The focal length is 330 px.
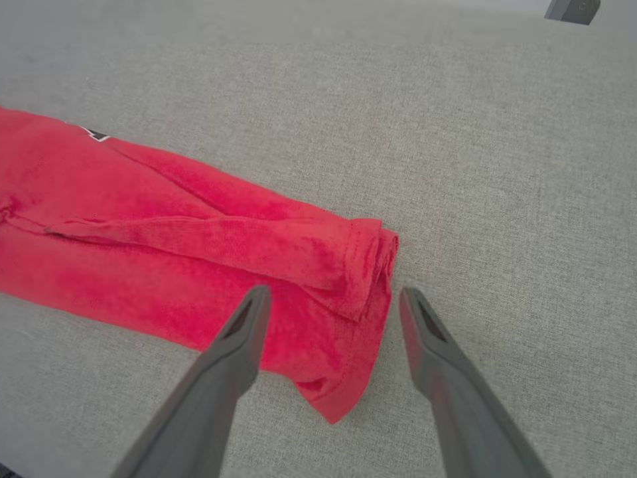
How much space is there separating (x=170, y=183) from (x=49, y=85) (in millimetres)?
207

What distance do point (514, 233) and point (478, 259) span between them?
3.1 cm

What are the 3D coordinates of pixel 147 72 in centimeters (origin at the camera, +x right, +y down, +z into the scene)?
(-15.1, -14.7, 28.9)

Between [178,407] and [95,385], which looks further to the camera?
[95,385]

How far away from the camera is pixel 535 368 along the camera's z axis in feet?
0.582

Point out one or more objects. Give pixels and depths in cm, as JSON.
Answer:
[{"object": "garment", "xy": [172, 233], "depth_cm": 19.9}]

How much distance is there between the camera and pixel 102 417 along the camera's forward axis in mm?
205

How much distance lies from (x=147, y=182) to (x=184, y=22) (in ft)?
0.661

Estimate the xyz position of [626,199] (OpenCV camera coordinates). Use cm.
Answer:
(20.6, -2.6, 20.6)

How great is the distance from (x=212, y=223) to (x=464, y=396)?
6.25 inches

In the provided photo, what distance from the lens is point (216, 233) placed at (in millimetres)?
188

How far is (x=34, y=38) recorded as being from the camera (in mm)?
349

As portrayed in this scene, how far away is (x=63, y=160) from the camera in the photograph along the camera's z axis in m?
0.233

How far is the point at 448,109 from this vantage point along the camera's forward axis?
0.244 metres

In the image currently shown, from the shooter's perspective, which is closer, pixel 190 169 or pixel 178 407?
pixel 178 407

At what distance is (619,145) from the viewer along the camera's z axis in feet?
0.731

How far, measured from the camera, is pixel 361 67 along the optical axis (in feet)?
0.876

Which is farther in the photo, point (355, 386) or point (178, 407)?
point (355, 386)
